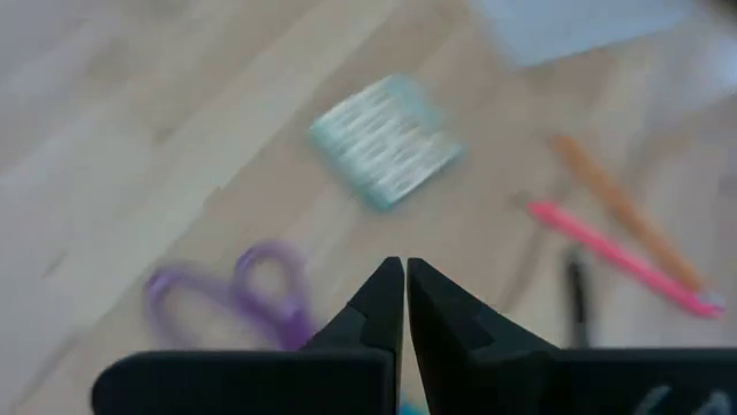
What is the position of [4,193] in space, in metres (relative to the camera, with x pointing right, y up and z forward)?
(-0.199, 0.010, 0.200)

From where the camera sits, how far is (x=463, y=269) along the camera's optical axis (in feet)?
0.813

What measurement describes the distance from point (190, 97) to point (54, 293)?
13.6 centimetres

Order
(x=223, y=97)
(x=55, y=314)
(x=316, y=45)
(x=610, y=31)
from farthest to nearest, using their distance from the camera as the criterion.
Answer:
(x=610, y=31), (x=316, y=45), (x=223, y=97), (x=55, y=314)

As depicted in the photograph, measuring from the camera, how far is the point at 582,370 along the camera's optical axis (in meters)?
0.035

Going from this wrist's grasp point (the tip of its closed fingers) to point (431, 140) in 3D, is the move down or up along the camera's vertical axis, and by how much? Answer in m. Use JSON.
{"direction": "up", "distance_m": 0.067}

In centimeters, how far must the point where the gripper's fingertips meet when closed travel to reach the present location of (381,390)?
7.4

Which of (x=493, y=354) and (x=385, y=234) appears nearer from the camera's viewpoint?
(x=493, y=354)

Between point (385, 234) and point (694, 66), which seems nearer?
point (385, 234)

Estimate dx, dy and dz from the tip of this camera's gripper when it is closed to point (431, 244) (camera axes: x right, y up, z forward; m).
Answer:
(0.030, -0.004, 0.139)

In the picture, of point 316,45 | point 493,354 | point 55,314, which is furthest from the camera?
point 316,45

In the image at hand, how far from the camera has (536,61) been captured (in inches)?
12.72

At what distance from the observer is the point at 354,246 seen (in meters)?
0.236

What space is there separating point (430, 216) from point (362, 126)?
0.076m

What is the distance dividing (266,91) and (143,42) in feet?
0.283

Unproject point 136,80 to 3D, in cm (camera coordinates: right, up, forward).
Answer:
(-15.1, 8.4, 23.7)

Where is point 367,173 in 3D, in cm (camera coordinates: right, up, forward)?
(-0.2, 2.4, 24.3)

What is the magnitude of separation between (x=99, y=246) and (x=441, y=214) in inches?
8.10

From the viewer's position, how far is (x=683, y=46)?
38.0cm

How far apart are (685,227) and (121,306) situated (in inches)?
16.06

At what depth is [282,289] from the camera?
0.715 ft

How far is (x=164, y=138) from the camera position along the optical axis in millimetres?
230

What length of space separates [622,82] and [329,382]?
1.343ft

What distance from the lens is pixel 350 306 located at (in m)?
0.076

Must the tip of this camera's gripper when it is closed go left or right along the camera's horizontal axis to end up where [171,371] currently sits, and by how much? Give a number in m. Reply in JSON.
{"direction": "left", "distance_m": 0.029}

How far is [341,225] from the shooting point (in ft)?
0.783

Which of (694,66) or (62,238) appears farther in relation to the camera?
(694,66)
